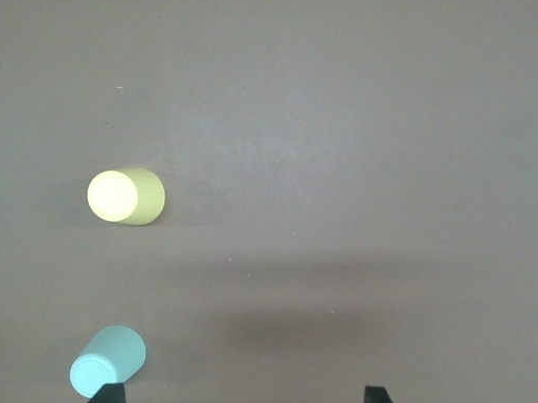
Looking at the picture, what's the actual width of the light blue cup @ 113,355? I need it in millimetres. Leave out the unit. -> 65
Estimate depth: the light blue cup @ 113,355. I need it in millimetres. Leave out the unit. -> 487
